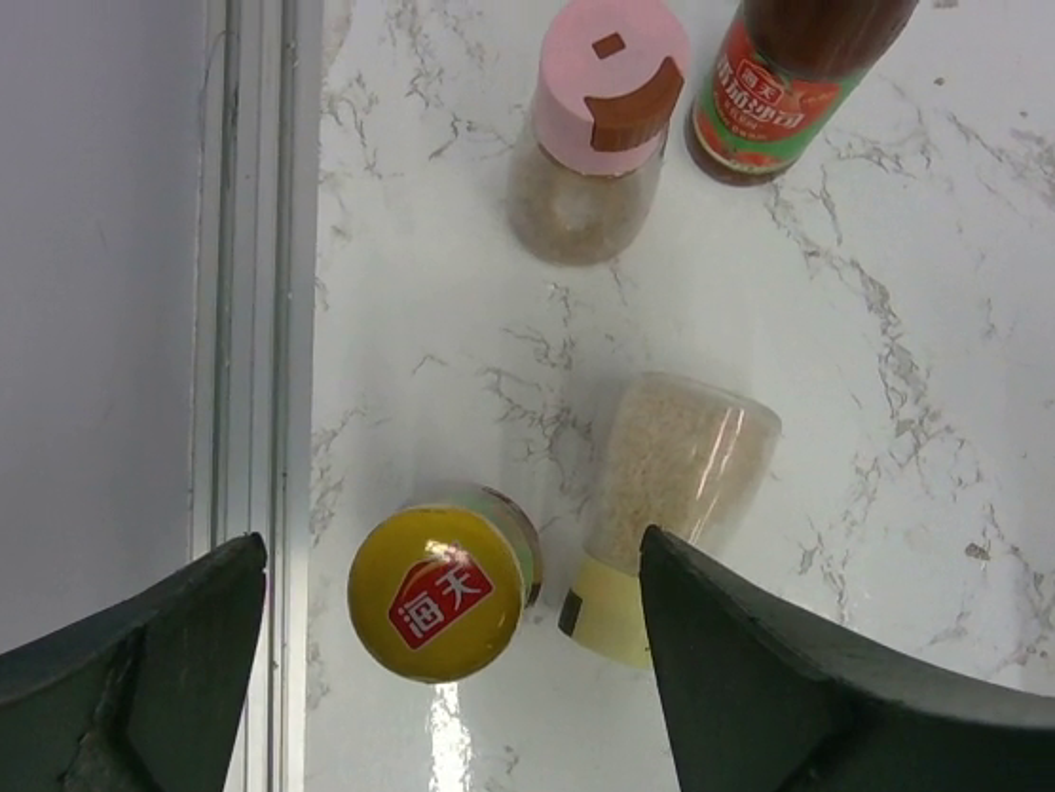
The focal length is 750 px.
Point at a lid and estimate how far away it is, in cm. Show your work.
Pixel: (613, 56)
Endpoints: (537, 87), (682, 87)
Span in the image = 682 - 537 = 145 px
Actual span: about 4.5 cm
Distance from the camera = focal length * actual span / span in the image = 750 * 4.5 / 145 = 23.3 cm
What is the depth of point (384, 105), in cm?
34.6
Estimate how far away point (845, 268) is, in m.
0.330
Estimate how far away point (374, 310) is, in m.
0.337
